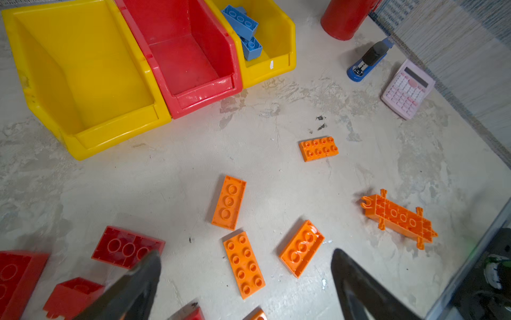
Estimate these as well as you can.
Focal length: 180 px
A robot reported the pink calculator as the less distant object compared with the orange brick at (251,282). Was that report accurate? No.
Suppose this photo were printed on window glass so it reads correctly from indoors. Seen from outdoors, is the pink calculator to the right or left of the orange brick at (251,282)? Left.
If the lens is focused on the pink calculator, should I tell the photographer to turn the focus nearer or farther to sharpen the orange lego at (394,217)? Nearer.
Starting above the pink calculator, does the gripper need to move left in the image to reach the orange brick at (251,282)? Yes.
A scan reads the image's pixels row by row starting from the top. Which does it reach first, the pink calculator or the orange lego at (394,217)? The pink calculator.
